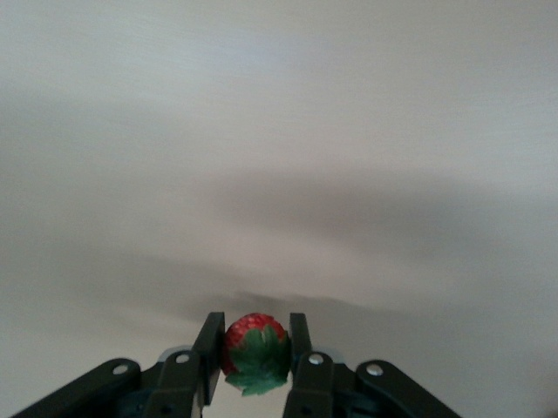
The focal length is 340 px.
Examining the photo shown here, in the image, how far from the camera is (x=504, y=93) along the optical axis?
15.6 centimetres

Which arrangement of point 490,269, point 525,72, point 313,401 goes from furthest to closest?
point 490,269 > point 525,72 > point 313,401

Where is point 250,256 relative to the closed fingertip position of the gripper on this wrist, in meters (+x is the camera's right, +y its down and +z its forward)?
(-0.006, -0.035, 0.020)

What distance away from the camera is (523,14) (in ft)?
0.483

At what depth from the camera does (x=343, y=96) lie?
0.527 ft

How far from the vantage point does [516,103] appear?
0.513 ft

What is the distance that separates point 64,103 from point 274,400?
0.205m

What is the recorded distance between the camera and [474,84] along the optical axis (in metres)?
0.155

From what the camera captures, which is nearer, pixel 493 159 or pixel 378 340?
pixel 493 159

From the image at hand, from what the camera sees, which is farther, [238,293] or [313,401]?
[238,293]

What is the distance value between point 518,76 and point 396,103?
0.182ft

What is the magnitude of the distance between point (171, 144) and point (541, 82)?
17.8 cm

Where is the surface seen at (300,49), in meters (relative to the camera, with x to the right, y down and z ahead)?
(0.009, -0.075, 0.157)

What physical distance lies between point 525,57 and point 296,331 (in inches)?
6.27

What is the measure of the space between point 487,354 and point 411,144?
0.420 feet

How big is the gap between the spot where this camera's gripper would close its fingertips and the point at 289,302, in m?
0.031

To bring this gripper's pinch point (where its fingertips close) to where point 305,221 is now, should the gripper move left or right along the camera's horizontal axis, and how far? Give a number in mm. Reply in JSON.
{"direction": "right", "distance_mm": 24}

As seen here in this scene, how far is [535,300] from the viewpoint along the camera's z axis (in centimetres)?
18.0

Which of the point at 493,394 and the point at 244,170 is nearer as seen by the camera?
the point at 244,170

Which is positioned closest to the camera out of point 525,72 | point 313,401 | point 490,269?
point 313,401

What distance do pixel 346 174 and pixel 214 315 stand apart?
93 millimetres

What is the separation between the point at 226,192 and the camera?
176mm

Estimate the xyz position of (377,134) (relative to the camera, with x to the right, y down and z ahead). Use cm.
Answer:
(4.7, -3.7, 16.4)

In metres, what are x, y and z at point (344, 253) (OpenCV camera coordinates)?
(0.034, 0.023, 0.180)

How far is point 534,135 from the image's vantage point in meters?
0.159

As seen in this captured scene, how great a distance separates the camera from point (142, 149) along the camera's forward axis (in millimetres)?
174

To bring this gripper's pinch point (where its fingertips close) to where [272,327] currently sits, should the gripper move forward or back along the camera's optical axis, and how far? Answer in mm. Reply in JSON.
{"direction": "back", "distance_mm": 24}
